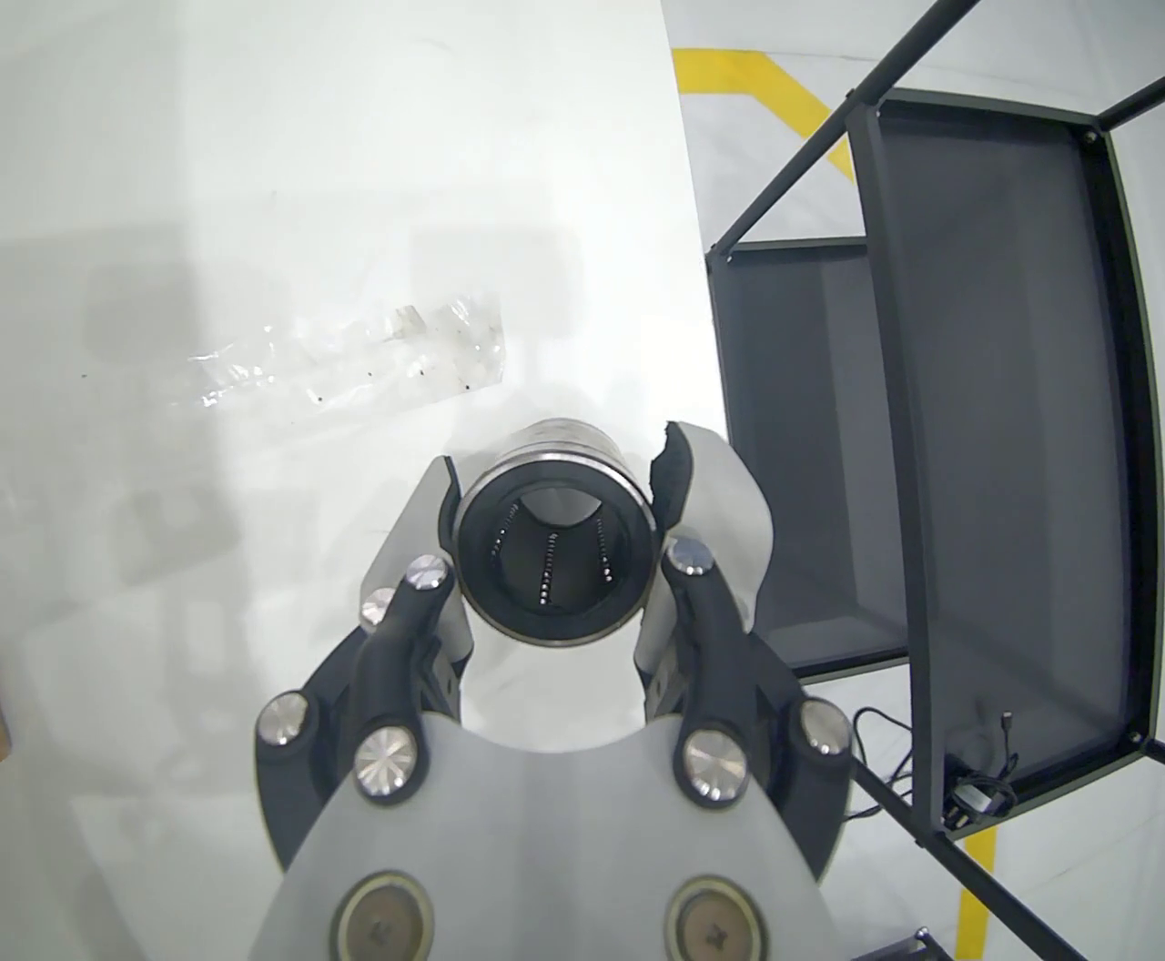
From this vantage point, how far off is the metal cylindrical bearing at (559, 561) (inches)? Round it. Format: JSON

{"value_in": 5}

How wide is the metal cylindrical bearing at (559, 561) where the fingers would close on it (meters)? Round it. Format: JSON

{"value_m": 0.05}

